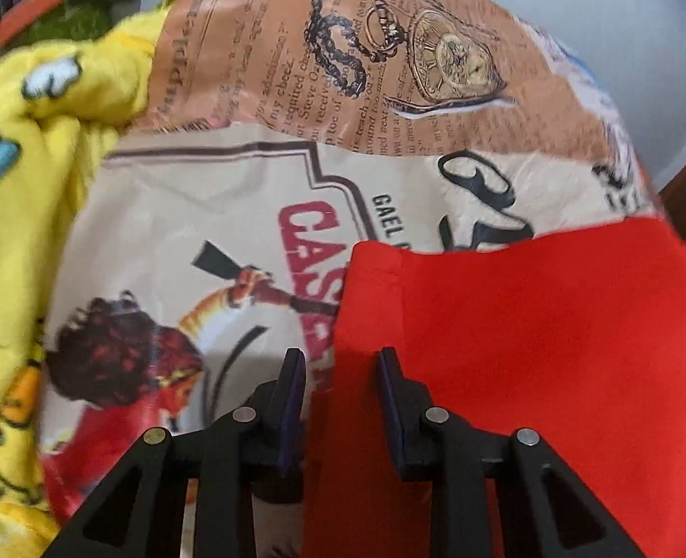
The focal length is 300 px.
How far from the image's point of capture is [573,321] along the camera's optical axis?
0.366 feet

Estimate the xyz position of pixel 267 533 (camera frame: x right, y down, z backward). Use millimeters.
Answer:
(-33, 109, -94)

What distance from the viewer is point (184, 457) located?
0.202ft

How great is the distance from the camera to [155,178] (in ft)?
0.495

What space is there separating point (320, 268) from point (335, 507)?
12.2cm

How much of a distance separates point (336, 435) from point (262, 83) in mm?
220

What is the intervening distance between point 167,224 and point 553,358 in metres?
0.208

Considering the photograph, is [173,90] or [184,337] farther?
[173,90]

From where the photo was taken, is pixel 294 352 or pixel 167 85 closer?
pixel 294 352

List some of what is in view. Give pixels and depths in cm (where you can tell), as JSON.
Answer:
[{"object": "red garment", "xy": [540, 339], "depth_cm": 11.3}, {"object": "crumpled yellow cartoon-print garment", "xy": [7, 186]}, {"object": "printed bedspread", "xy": [224, 220], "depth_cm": 16.5}]

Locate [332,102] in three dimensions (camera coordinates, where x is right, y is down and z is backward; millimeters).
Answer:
(-8, -131, -198)

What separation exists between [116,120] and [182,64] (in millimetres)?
60

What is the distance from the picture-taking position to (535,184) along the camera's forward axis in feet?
0.594

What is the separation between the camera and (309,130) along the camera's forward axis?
0.201 meters

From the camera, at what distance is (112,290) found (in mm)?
126

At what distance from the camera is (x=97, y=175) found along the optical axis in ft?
0.413

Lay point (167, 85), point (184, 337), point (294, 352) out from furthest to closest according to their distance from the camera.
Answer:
point (167, 85) > point (184, 337) > point (294, 352)

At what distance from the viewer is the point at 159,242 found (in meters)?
0.145
